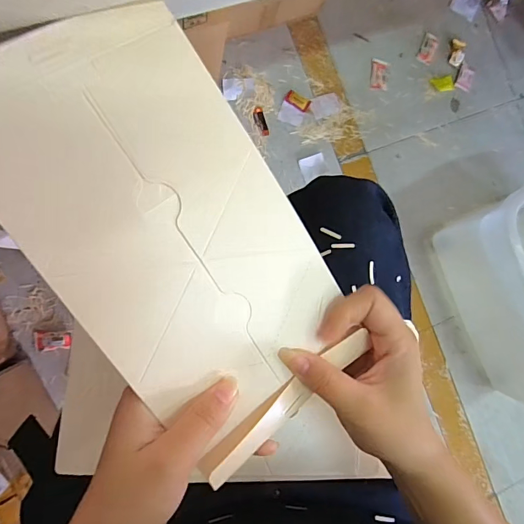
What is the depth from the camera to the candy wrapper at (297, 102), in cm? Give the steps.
Edge pixels: (285, 95), (309, 108)
Actual size across the line of sight ≈ 6.4 cm
Size in the image = sqrt((309 - 285)^2 + (108 - 95)^2) = 27 px
Focal length ≈ 410 px
Depth = focal length * actual size / size in the image = 410 * 6.4 / 27 = 97.2 cm
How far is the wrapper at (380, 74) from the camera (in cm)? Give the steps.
Edge pixels: (380, 59), (377, 89)
Actual size across the line of sight ≈ 7.4 cm
Size in the image = sqrt((380 - 377)^2 + (89 - 59)^2) = 30 px
Depth = focal length * actual size / size in the image = 410 * 7.4 / 30 = 101.1 cm
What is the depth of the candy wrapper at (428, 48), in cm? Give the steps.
Edge pixels: (433, 35), (422, 63)
Actual size across the line of sight ≈ 7.6 cm
Size in the image = sqrt((433 - 422)^2 + (63 - 35)^2) = 30 px
Depth = focal length * actual size / size in the image = 410 * 7.6 / 30 = 103.9 cm
